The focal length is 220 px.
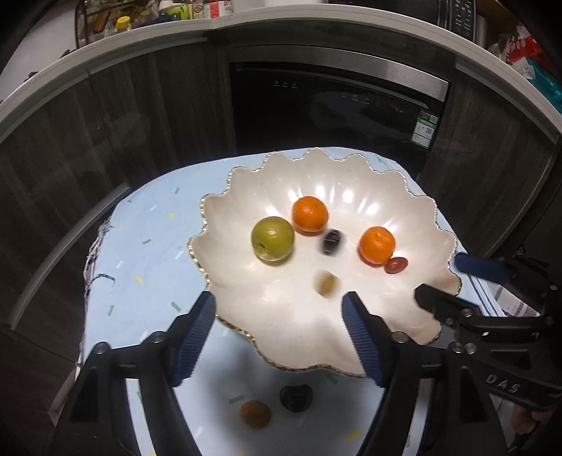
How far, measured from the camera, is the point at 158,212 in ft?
1.00

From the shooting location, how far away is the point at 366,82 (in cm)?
35.4

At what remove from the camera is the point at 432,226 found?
0.21m

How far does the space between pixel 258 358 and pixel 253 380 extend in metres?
0.02

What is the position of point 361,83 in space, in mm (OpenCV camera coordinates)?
(189, -346, 362)

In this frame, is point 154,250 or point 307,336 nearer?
point 307,336

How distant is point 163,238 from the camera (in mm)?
272

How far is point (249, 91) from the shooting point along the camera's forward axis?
0.53m

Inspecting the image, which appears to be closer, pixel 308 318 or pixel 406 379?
pixel 406 379

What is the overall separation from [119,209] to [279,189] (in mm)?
285

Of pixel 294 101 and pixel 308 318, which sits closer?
pixel 308 318

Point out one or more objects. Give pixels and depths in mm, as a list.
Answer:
- yellow-brown fruit (326, 282): 223 mm
- green fruit (271, 244): 217 mm
- oven (337, 105): 436 mm
- dark fruit (295, 398): 140 mm
- dark plum (332, 240): 234 mm
- small red tomato (396, 264): 221 mm

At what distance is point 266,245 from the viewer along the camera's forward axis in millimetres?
217

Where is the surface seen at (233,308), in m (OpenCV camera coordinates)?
(-0.036, 0.058, 0.169)

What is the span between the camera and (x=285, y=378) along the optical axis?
0.555ft

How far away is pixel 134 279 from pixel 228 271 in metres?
0.14

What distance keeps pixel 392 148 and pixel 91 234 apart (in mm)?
790

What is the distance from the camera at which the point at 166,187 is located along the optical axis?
0.35 m
